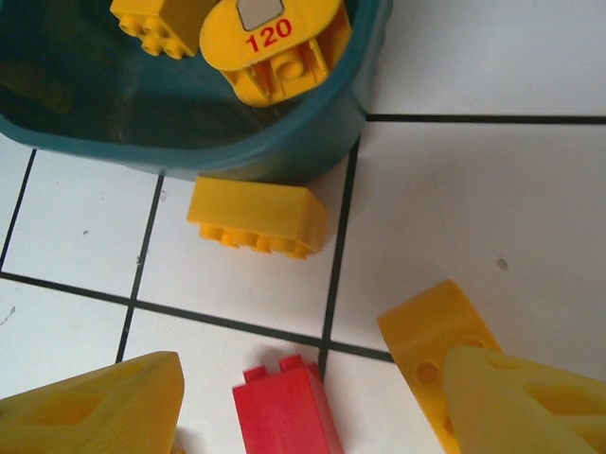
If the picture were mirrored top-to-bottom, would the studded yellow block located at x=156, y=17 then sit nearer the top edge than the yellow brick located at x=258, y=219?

no

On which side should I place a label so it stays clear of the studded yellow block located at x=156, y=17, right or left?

right

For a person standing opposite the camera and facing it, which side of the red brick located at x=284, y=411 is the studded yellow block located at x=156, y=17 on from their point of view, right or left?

right

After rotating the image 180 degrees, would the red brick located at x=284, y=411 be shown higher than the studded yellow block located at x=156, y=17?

yes

